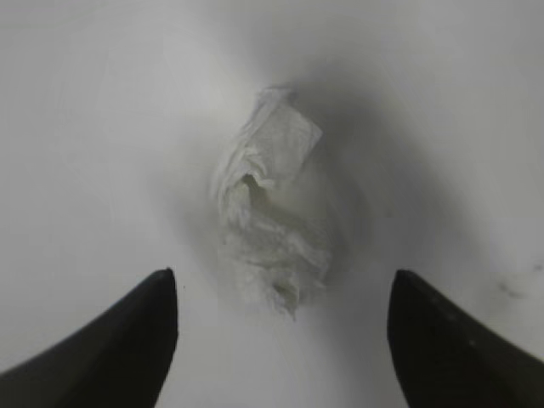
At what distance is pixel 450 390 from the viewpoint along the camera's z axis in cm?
8.3

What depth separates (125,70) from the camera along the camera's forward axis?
17.5 cm

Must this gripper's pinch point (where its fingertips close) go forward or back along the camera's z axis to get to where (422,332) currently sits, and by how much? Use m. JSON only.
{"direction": "back", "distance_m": 0.025}

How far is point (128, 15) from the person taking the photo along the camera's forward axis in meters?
0.169

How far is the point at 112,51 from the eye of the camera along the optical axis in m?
0.172

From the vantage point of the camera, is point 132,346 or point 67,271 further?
point 67,271

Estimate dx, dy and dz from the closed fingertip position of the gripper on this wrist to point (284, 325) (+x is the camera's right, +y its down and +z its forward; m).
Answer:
(0.003, 0.035, 0.091)

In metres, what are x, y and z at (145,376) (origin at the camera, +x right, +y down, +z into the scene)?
(-0.030, 0.043, 0.097)

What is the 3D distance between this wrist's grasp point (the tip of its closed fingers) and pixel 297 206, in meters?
0.077

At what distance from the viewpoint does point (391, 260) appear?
201 mm

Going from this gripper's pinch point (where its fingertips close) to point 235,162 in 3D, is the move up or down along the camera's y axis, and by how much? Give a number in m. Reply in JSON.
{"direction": "up", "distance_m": 0.045}

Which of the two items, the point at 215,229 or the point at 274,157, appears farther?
the point at 215,229

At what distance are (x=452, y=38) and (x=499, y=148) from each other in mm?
53

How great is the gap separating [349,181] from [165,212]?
8.6 cm

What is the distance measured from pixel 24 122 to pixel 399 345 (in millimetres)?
171

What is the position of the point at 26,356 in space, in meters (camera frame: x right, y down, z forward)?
(-0.126, 0.084, 0.214)

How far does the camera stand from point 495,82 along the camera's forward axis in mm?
179

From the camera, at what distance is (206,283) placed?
0.203m

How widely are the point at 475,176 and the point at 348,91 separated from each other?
0.071m

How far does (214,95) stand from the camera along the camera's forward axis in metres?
0.178

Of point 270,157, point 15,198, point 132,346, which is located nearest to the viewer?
point 132,346

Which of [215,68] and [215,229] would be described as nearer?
[215,68]

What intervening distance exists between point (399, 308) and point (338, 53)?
0.110 meters

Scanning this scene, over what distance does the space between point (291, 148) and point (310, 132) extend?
10 mm

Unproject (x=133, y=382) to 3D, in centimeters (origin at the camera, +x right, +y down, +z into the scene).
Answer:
(-3.0, 4.1, 9.0)

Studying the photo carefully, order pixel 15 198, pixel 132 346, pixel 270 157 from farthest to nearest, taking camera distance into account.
pixel 15 198, pixel 270 157, pixel 132 346

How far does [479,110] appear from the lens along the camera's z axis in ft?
0.597
